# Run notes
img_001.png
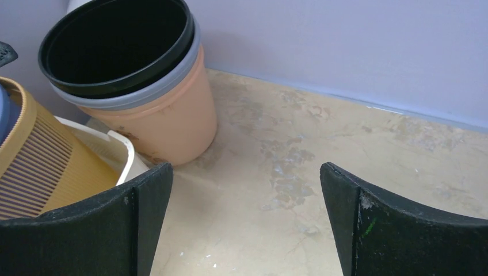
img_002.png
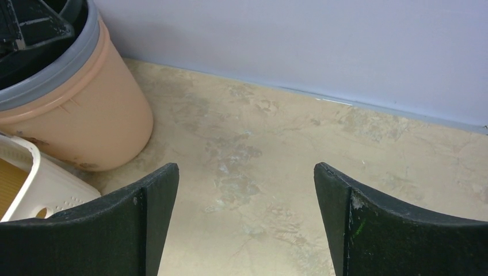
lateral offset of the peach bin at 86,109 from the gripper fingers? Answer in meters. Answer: left: 0.234
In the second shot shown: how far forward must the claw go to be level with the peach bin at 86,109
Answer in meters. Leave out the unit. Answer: 0.178
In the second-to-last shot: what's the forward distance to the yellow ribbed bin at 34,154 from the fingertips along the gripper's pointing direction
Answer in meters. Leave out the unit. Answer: 0.106
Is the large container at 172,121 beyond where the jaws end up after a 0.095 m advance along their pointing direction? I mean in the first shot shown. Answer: Yes
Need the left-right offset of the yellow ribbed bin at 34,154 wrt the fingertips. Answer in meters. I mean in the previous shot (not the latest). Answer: left: 0.279
